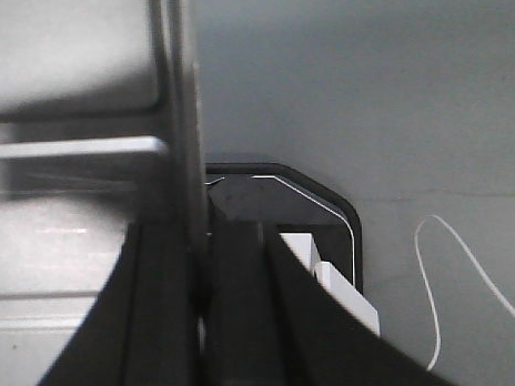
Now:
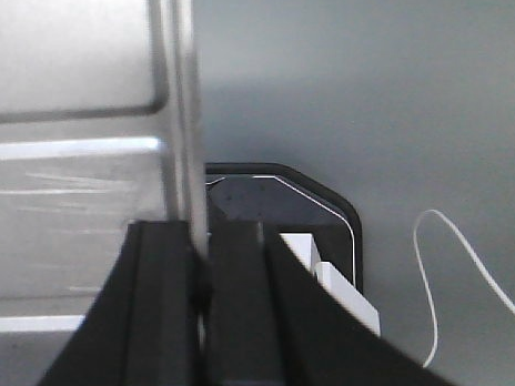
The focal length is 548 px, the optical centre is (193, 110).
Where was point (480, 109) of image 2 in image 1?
[479, 109]
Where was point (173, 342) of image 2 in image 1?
on the gripper
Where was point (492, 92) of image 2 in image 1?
[491, 92]
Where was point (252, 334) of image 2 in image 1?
on the gripper
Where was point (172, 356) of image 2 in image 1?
on the gripper
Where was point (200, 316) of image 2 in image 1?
on the gripper
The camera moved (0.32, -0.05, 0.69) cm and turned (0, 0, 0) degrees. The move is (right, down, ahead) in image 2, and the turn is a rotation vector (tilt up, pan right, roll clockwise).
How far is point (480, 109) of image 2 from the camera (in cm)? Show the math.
Match in image 1: (479, 109)
Lens distortion: small
Corrected for the turn = (479, 109) rotated by (0, 0, 0) degrees = (479, 109)
Shift in x = 479 - 480 = -1 px, too small to triangulate
Estimated depth ≈ 91.3 cm
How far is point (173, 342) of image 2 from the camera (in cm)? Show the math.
Match in image 1: it moves with the camera, so can't triangulate
Estimated depth ≈ 8.3 cm
